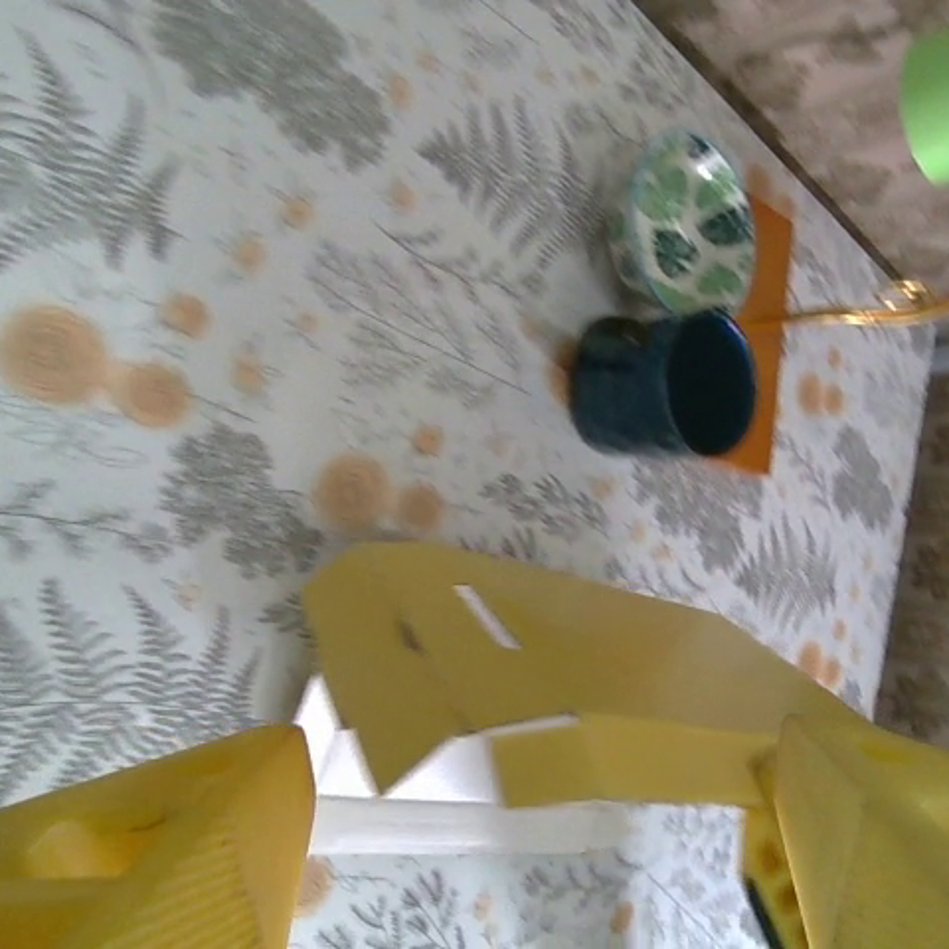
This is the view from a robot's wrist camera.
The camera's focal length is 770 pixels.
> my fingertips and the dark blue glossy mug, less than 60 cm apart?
Yes
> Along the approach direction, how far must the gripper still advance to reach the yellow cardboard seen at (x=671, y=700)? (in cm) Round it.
Roughly 15 cm
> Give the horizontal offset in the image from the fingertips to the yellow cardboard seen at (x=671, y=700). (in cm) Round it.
Right 5 cm
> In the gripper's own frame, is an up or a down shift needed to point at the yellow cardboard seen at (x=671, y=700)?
Down
